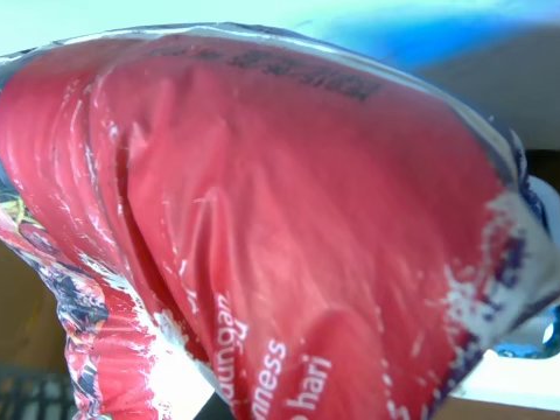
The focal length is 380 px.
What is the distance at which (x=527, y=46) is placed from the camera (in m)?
0.177

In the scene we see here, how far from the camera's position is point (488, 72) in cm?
20.0

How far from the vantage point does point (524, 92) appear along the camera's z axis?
0.204 meters

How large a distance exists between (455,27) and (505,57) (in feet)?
0.108

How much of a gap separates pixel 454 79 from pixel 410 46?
3.7 cm

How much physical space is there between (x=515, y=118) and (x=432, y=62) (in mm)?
77

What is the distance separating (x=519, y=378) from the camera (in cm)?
17.8

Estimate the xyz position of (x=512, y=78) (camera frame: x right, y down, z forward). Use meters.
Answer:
(0.127, -0.071, 0.200)

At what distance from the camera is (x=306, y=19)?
0.621 feet

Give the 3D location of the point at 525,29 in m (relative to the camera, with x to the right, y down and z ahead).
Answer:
(0.113, -0.083, 0.169)

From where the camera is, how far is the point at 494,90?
0.212m

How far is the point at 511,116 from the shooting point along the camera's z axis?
230 millimetres

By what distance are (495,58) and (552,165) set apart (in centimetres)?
11.8

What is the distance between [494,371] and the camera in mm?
186

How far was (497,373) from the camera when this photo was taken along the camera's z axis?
0.606ft

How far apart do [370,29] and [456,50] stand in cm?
4.6

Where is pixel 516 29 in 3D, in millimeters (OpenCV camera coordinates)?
(110, -84, 171)
